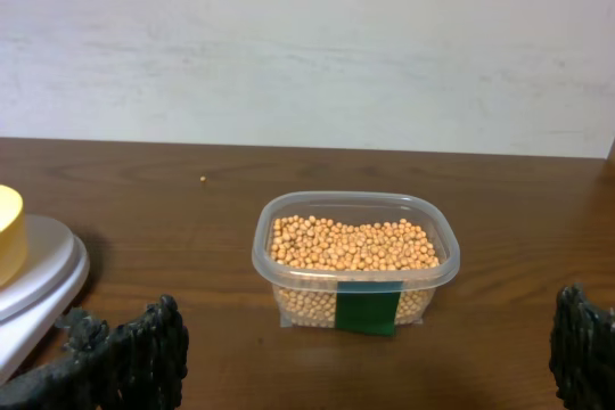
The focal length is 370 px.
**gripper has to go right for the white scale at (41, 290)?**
No

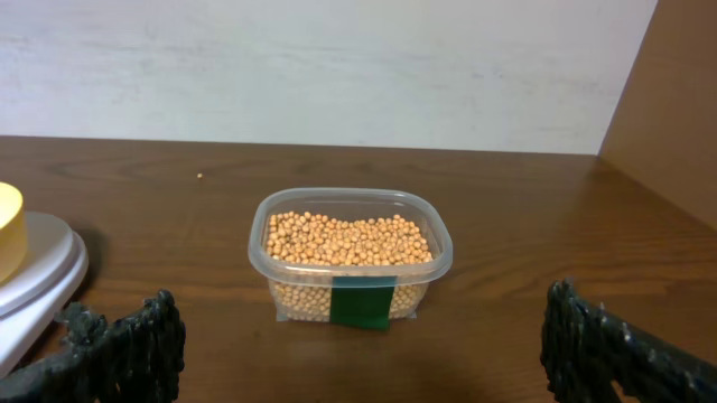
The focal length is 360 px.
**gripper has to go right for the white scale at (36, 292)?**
No

